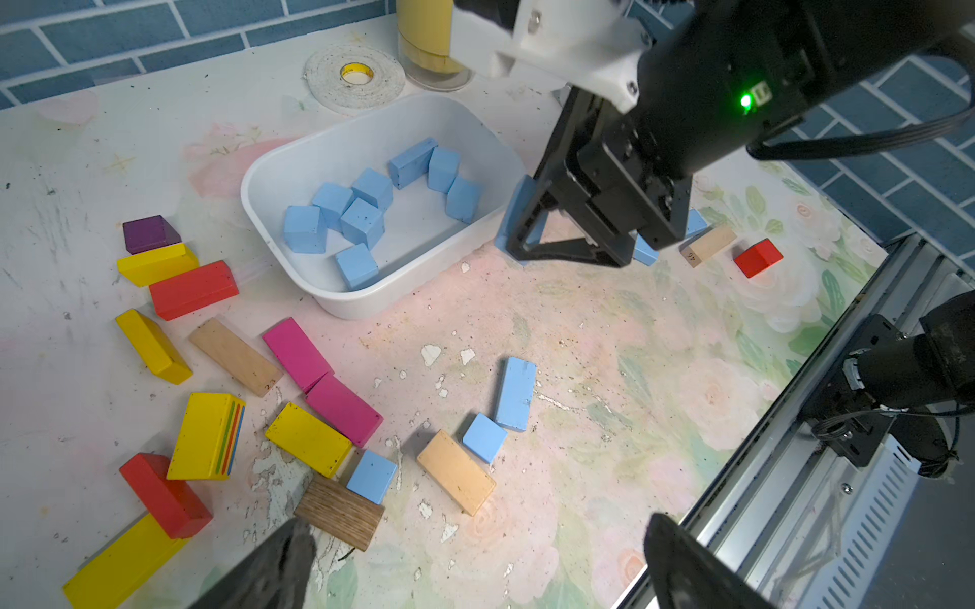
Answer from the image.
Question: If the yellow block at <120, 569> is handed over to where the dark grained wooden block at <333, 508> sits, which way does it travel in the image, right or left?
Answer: right

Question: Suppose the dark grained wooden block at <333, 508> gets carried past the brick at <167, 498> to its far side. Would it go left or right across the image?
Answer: left

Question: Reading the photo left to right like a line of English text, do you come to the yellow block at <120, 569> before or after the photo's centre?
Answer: before

